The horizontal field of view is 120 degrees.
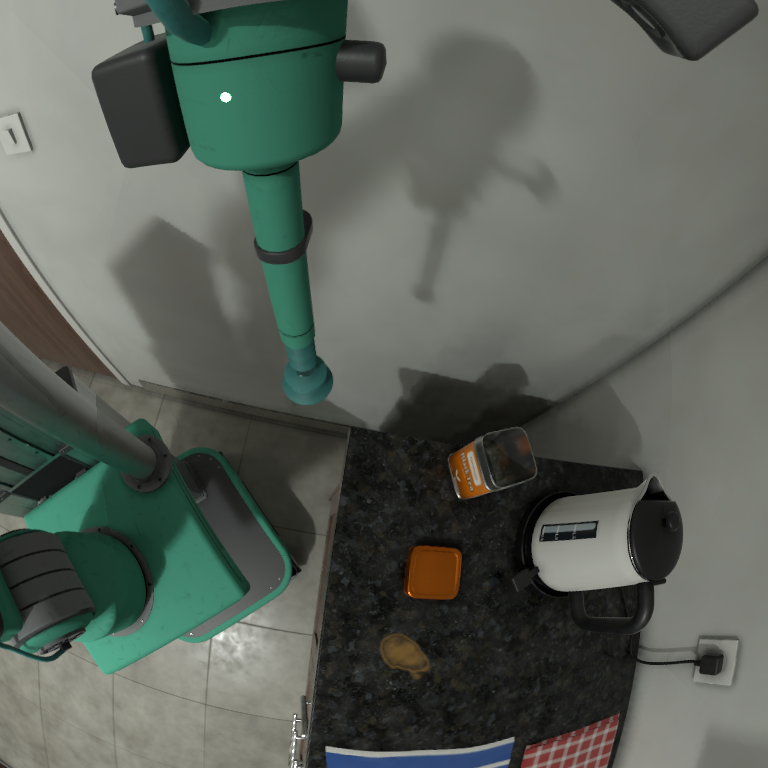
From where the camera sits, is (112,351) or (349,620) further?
(112,351)

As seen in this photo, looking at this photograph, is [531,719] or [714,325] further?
[714,325]

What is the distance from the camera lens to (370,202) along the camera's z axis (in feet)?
1.590

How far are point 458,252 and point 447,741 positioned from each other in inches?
30.53

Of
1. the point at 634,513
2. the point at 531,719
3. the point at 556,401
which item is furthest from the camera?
the point at 556,401

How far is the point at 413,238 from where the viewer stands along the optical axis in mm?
540

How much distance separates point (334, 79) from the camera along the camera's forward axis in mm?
66

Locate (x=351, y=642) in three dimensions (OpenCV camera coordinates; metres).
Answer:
(-0.044, 0.350, 0.409)

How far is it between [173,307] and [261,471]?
762 millimetres

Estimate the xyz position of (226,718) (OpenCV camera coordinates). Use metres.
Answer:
(-0.598, 1.270, 0.884)

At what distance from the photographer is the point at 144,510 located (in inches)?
17.34

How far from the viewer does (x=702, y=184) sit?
0.320 metres

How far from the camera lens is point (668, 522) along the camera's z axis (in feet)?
1.043

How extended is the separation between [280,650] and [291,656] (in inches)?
1.84

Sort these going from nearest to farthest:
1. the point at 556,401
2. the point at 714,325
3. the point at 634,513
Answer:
the point at 634,513 < the point at 714,325 < the point at 556,401

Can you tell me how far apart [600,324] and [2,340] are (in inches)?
34.11

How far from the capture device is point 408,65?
0.293 meters

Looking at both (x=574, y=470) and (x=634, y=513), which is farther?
(x=574, y=470)

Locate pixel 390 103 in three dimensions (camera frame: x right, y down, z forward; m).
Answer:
(0.008, -0.327, 0.341)

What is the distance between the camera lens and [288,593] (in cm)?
116.7

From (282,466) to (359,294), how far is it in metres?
0.903

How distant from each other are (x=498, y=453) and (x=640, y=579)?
284 mm

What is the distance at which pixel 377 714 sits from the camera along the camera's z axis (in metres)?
0.367
